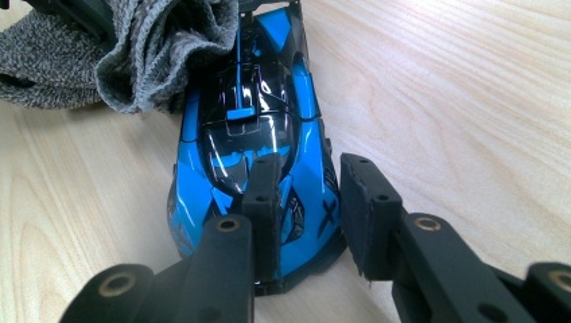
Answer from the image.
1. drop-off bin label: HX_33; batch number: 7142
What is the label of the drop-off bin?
The drop-off bin label is HX_33.
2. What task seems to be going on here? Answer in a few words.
Wiping a toy car with a cloth
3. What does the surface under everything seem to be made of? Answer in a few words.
Light wood or wood-look laminate
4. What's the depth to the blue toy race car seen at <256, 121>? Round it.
Roughly 4 in.
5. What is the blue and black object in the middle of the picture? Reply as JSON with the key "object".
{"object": "toy car"}
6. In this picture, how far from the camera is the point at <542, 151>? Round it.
Close to 5 in.
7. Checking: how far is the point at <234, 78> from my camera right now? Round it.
Maybe 5 in.
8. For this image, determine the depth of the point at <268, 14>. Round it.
Approximately 6 in.
